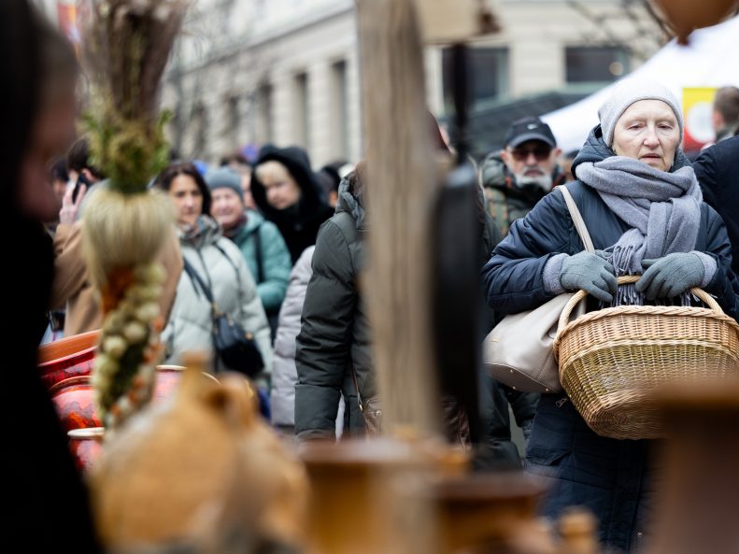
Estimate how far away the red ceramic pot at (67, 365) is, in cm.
787.7
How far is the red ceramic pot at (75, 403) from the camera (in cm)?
735.4
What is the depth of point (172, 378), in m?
7.13
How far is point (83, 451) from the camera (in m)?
6.27
